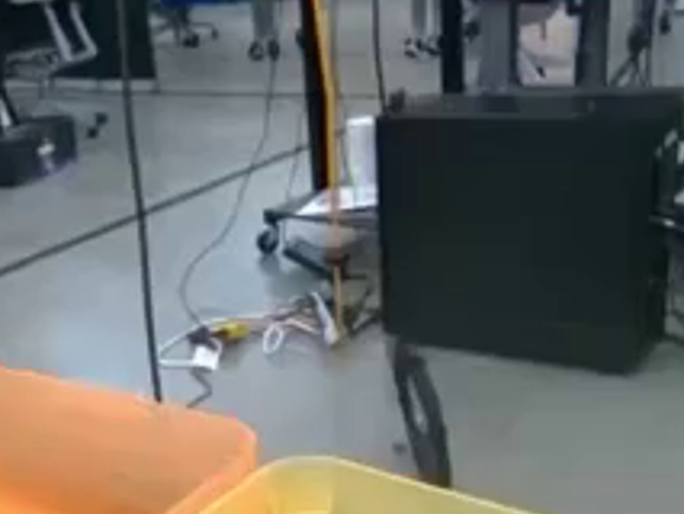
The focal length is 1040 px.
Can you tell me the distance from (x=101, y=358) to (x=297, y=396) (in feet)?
2.23

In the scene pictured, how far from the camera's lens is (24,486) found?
41.8 centimetres

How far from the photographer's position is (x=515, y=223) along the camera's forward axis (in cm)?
246.9

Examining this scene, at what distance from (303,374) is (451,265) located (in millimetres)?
431

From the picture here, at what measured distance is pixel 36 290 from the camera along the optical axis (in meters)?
3.41

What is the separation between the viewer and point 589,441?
86.35 inches

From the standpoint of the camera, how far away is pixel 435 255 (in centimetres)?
256.9

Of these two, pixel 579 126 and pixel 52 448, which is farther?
pixel 579 126

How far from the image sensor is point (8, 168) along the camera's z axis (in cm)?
487.6

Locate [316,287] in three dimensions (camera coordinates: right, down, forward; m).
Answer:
(-0.089, 0.093, 3.136)

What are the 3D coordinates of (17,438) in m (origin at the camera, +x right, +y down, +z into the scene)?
(-0.133, 0.074, 0.410)

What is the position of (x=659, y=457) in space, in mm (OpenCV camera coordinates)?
(587, 389, 2132)

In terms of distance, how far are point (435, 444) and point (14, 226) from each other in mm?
2601

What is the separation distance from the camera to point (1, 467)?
0.42 meters

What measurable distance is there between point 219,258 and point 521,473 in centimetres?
162.0

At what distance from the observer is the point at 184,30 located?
6339 millimetres

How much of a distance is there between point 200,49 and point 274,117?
1.61 metres

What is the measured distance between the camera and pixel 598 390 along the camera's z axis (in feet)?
7.90

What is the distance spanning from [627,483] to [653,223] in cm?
61.2
